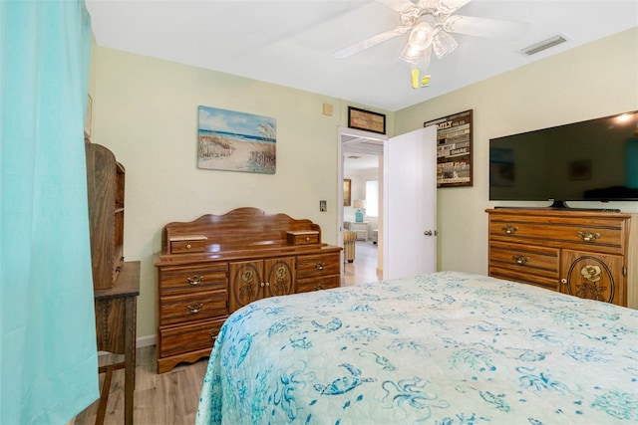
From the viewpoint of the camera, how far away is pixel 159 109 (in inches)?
101

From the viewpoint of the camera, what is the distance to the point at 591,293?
6.22 feet

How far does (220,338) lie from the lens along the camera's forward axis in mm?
1241

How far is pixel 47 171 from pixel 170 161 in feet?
6.32

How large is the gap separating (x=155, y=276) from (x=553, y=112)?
12.1 feet

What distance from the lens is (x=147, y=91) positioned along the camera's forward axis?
8.29 feet

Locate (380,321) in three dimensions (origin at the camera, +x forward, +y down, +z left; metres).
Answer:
(1.10, 0.41, -0.23)

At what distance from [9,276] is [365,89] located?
3228 millimetres

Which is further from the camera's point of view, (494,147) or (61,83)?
(494,147)

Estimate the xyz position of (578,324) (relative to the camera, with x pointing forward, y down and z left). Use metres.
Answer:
(1.07, 0.41, -0.94)

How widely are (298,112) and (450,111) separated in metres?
1.70

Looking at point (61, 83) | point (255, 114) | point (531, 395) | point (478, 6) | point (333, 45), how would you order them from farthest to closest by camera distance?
point (255, 114) > point (333, 45) > point (478, 6) > point (61, 83) > point (531, 395)

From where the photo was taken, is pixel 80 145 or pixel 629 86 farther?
pixel 629 86

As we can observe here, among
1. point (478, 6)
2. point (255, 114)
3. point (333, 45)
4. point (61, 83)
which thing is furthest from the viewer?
point (255, 114)

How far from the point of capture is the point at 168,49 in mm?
2424

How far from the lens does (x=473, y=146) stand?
10.1 ft

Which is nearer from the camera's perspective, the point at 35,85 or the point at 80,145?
the point at 35,85

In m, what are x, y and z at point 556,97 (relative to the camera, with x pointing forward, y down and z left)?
(2.47, -0.97, -2.00)

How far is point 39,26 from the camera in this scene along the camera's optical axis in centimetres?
80

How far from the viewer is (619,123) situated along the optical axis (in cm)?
196

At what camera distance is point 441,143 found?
134 inches

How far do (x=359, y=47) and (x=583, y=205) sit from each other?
2.11m

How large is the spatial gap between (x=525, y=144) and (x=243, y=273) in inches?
102
